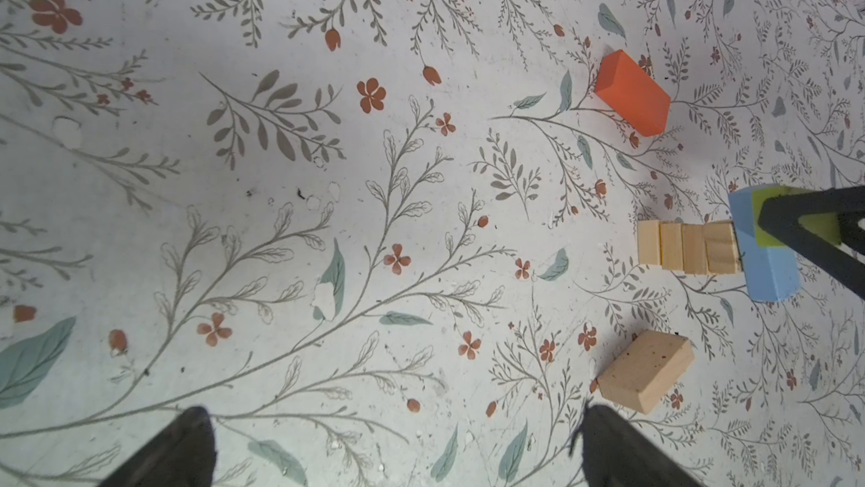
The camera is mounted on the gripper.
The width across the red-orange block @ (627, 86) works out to 34 millimetres.
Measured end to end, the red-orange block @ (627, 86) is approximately 67 millimetres.
